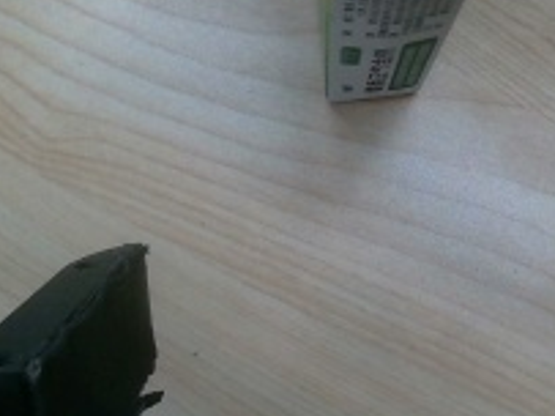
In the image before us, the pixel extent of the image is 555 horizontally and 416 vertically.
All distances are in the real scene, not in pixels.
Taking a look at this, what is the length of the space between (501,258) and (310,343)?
0.06 m

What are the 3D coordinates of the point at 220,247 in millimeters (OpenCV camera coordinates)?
(-16, 12, 176)

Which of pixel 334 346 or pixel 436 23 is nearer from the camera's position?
pixel 436 23

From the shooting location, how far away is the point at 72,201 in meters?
0.18

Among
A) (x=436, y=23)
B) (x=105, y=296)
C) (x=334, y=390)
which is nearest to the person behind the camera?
(x=105, y=296)

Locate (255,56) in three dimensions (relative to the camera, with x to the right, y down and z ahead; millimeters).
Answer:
(-6, -45, 181)

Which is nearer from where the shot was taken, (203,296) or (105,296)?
(105,296)

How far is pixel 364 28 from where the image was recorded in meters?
0.13

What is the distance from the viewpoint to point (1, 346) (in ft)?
0.23

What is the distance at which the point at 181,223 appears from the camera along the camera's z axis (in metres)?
0.18

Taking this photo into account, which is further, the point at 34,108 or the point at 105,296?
the point at 34,108

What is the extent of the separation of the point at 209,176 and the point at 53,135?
47 mm

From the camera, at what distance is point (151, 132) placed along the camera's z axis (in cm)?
18.1

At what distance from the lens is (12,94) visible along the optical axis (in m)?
0.18

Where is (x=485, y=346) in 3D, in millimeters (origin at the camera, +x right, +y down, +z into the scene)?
(61, 41, 168)

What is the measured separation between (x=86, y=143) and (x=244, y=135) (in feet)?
0.15

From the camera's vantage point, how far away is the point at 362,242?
17.4 cm

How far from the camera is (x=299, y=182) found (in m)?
0.18

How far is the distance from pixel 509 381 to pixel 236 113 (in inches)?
4.45

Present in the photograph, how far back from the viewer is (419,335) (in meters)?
0.17

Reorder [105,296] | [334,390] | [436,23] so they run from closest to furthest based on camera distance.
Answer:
[105,296]
[436,23]
[334,390]

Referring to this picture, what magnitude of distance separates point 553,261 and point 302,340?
0.258 ft

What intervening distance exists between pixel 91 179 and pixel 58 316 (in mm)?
109
